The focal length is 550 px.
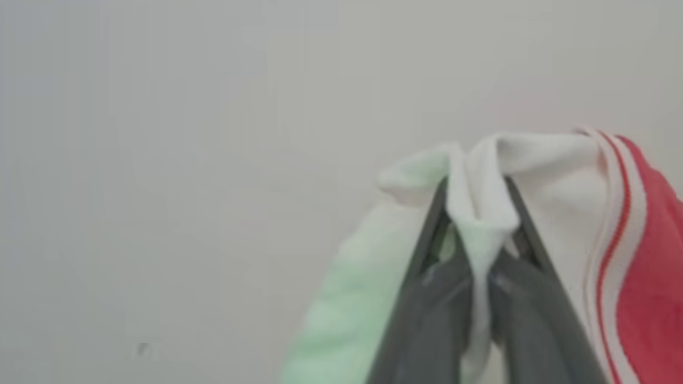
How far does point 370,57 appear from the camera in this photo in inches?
13.10

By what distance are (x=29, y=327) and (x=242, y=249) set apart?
0.120 metres

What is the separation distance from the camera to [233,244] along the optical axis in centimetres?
33.3

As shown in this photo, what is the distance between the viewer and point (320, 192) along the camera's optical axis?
1.093 feet

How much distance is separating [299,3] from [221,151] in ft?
0.316

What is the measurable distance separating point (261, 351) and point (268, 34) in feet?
0.591

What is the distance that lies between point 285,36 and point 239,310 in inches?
6.17

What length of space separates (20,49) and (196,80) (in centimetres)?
9.3

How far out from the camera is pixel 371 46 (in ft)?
1.086

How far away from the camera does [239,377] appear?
0.345 m

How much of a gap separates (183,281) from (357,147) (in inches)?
4.63

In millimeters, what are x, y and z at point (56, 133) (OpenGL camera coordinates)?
(-157, 35, -347)

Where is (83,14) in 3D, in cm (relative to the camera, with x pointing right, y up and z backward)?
(-14.1, 9.9, -32.9)

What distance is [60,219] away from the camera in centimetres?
35.0

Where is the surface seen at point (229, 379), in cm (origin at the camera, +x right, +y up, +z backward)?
(-5.9, -10.3, -34.5)

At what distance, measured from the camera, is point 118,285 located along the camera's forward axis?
34.0cm

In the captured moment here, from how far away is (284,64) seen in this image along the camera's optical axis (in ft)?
1.095

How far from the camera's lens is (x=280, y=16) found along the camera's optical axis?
0.325 m
